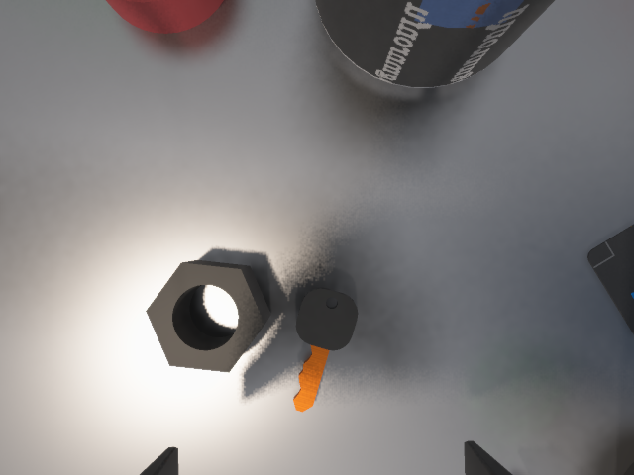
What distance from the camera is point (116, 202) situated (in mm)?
145

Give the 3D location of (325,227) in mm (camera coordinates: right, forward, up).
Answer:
(3, 144, 4)

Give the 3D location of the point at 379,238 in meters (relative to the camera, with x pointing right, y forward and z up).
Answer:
(0.022, 0.144, -0.001)

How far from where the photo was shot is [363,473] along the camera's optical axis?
0.470 feet

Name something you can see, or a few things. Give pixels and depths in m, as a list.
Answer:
- nut (184, 332): 0.133 m
- key (322, 336): 0.140 m

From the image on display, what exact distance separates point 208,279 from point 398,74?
0.088 metres

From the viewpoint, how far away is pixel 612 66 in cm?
14.4

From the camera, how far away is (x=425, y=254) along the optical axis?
0.471ft

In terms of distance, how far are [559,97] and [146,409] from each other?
7.09 inches

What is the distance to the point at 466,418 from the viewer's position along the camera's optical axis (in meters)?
0.143

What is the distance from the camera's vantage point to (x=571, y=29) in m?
0.144

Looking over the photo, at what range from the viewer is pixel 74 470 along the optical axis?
0.144 m

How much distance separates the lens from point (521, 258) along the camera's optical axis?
5.65 inches

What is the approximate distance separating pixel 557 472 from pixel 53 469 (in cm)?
17.5

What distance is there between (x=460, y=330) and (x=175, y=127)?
0.122m
